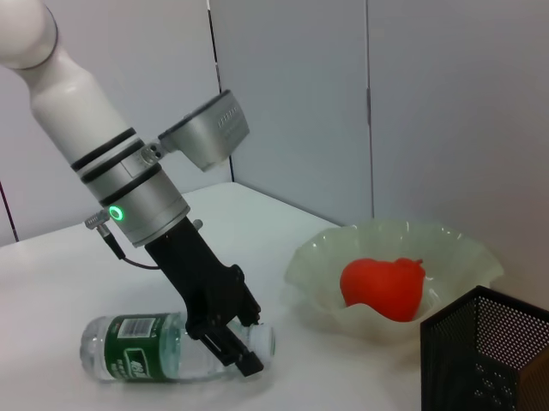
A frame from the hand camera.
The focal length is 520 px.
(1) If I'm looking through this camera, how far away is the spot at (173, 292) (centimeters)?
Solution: about 65.1 centimeters
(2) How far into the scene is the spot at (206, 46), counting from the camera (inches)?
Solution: about 37.6 inches
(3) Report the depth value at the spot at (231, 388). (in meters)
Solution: about 0.474 meters
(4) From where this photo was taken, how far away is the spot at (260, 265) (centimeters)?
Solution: about 69.6 centimeters
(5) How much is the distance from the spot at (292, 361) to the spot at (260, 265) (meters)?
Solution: about 0.209 meters
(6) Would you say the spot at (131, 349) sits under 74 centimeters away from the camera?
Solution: yep
